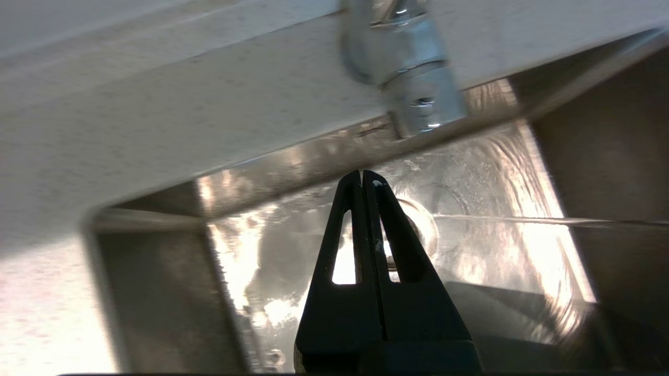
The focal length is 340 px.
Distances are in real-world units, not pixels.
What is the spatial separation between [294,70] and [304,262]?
260 millimetres

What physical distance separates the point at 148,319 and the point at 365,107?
258 mm

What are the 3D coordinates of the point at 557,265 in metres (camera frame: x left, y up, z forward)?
(-0.294, -0.097, 0.446)

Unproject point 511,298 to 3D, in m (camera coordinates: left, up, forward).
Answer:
(-0.236, -0.142, 0.451)

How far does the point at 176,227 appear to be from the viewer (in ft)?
1.234

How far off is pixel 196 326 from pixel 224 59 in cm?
28.1

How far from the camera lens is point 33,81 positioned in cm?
21.9

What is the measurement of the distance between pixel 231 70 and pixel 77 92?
0.112m

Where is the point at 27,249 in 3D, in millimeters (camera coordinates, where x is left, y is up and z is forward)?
(226, -43, 247)

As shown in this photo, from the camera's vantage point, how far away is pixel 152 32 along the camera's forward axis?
214 millimetres

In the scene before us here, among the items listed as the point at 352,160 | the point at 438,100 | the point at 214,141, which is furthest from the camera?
the point at 352,160

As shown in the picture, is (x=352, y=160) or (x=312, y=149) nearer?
(x=312, y=149)

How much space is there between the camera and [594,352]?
44.8cm

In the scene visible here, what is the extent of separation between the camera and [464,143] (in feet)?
1.467

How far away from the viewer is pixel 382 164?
448 mm

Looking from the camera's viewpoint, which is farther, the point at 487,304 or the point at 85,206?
the point at 487,304

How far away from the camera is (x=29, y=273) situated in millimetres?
247

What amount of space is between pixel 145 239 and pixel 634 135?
0.448 meters

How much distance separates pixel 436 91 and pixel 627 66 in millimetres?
210

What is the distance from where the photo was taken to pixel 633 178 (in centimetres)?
30.4

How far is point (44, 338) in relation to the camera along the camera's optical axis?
0.246 metres

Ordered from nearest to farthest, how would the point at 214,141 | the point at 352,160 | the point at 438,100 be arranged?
the point at 438,100, the point at 214,141, the point at 352,160

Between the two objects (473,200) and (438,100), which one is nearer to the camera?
(438,100)
